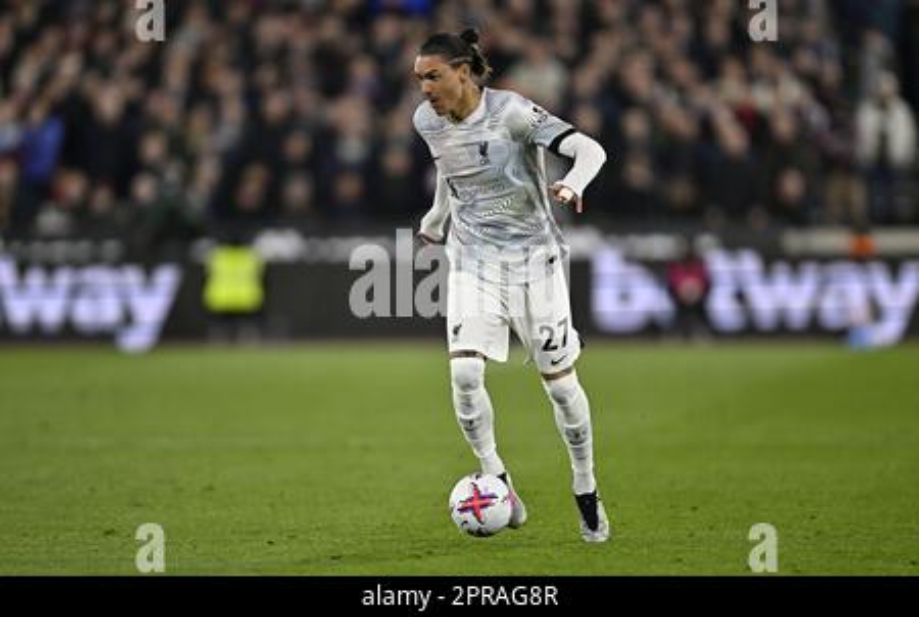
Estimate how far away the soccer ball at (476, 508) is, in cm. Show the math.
Endpoints: (448, 505), (512, 505)
Physical size ~ 30.4 cm
Size in the image = 512 - 448 = 64 px
Focal length ~ 3960 px
Depth = focal length * physical size / size in the image = 3960 * 30.4 / 64 = 1881.0 cm
